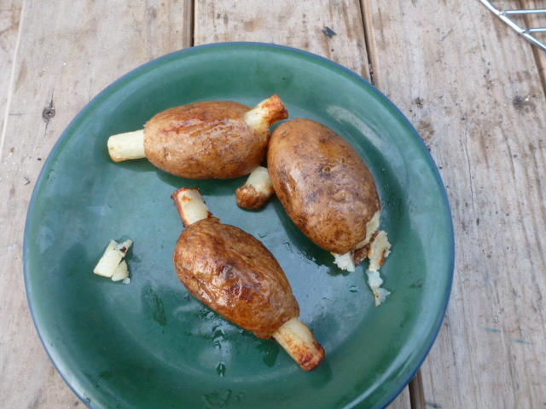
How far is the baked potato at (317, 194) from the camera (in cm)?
23.5
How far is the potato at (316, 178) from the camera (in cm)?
23.5
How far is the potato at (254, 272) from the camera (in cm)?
22.1
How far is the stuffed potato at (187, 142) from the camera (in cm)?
24.2
